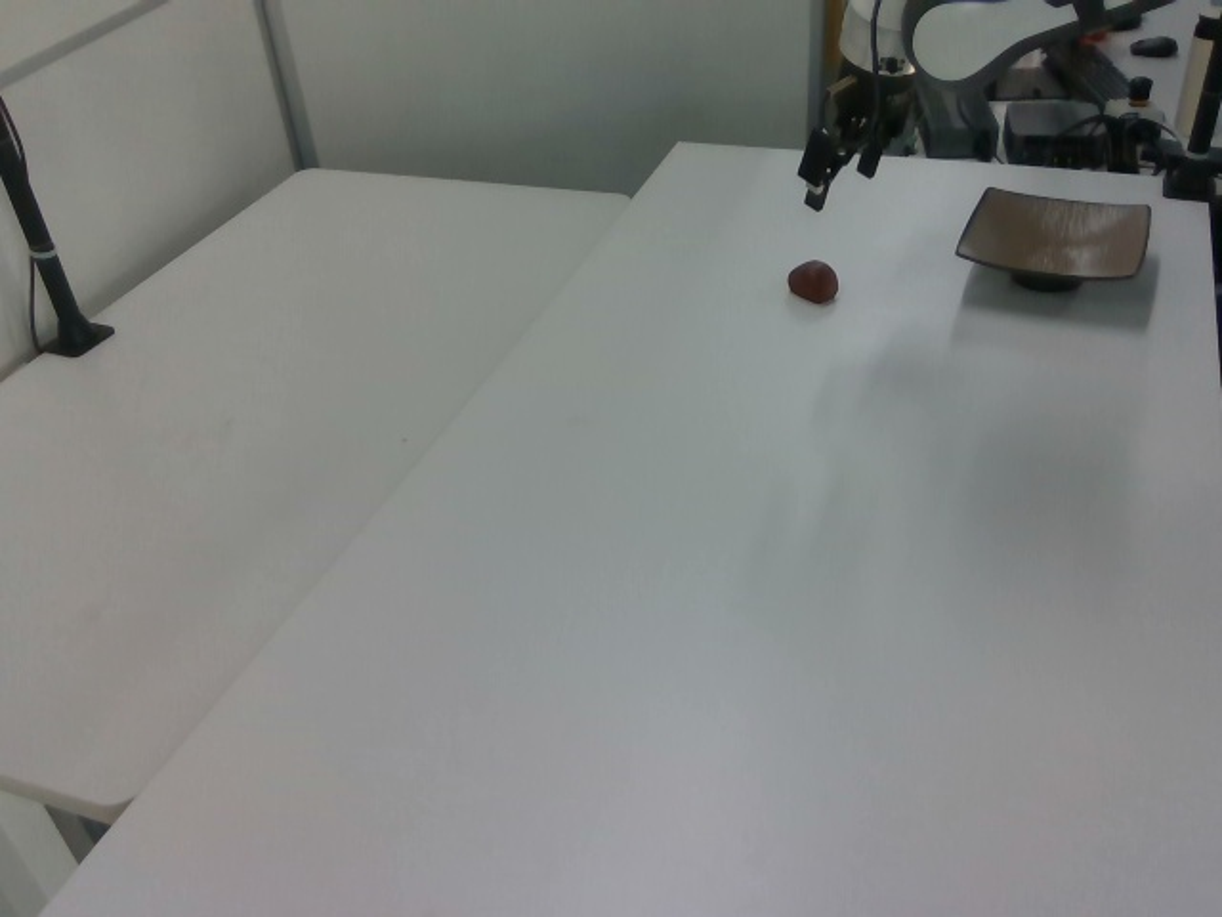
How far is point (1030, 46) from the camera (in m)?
0.965
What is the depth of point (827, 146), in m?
1.188
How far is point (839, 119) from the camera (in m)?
1.199
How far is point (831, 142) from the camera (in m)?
1.183
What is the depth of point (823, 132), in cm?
118.7
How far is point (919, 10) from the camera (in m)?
0.994
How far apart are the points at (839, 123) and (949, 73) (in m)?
0.211
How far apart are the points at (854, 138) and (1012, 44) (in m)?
0.260
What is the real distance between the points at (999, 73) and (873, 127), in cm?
24.3
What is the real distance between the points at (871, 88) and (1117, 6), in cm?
27.7
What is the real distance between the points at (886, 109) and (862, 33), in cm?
8.9
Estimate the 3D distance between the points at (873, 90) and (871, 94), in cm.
0.5
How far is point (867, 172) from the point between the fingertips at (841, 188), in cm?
4.3
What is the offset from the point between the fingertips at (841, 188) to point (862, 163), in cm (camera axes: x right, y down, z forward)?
2.7, -3.2, 1.6
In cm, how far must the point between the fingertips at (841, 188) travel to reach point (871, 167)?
4.5
